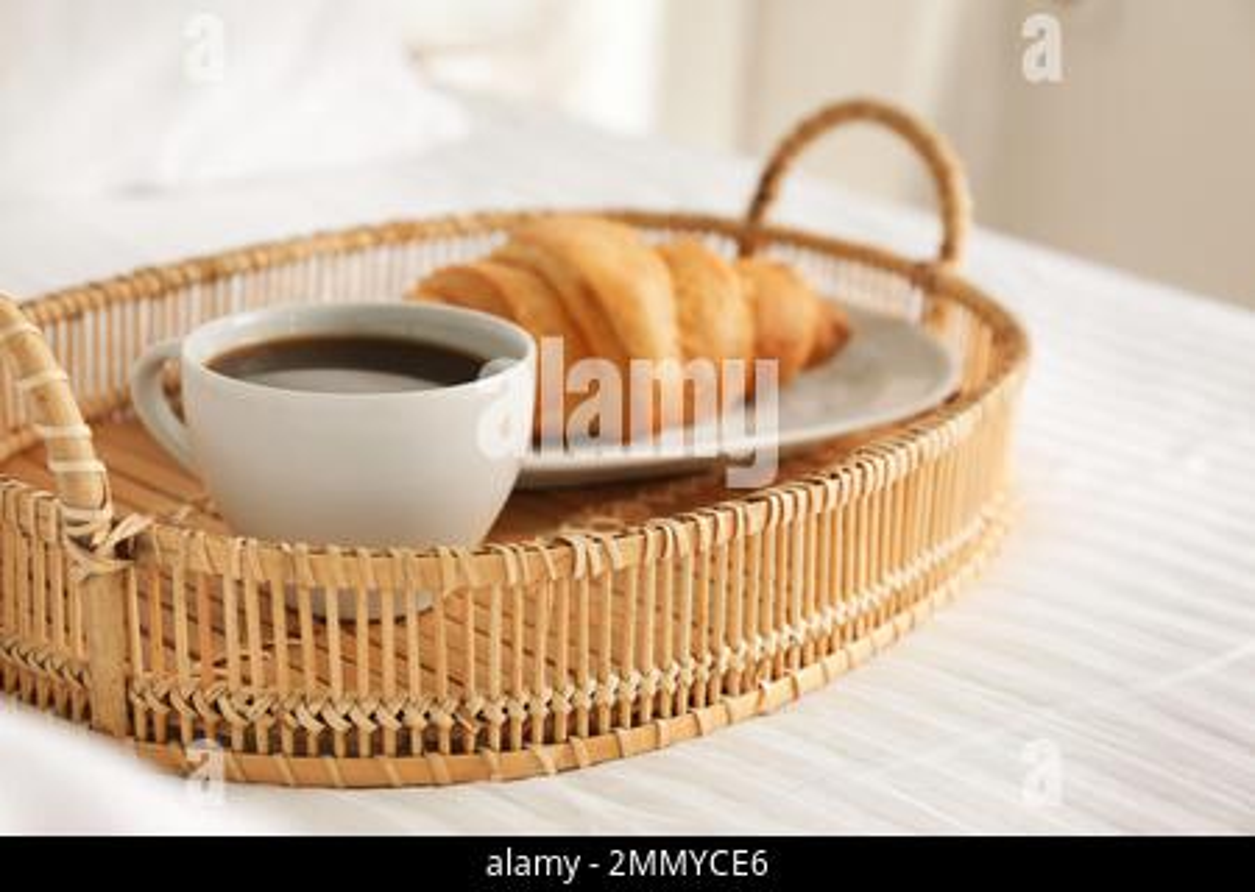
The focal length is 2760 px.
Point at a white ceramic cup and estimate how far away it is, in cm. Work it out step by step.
Pixel: (350, 433)
Edges: (140, 416), (528, 439)
Size in pixels = √((528 − 140)² + (439 − 416)²) = 389 px
Real size ≈ 11.0 cm
Depth = focal length × real size / size in pixels = 2760 × 11.0 / 389 = 78.0 cm
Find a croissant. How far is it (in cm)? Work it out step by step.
Pixel: (642, 316)
Edges: (419, 282), (843, 344)
Size in pixels = √((843 − 419)² + (344 − 282)²) = 429 px
Real size ≈ 14.4 cm
Depth = focal length × real size / size in pixels = 2760 × 14.4 / 429 = 92.6 cm
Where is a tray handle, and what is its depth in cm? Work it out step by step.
Pixel: (899, 126)
Edges: (773, 154), (966, 182)
Size in pixels = √((966 − 773)² + (182 − 154)²) = 195 px
Real size ≈ 7.4 cm
Depth = focal length × real size / size in pixels = 2760 × 7.4 / 195 = 104.7 cm
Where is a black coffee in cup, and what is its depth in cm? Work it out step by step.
Pixel: (350, 363)
Edges: (207, 363), (483, 363)
Size in pixels = 483 − 207 = 276 px
Real size ≈ 8.3 cm
Depth = focal length × real size / size in pixels = 2760 × 8.3 / 276 = 83.0 cm
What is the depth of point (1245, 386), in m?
1.099
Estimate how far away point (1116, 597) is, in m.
0.884
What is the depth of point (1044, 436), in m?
1.031
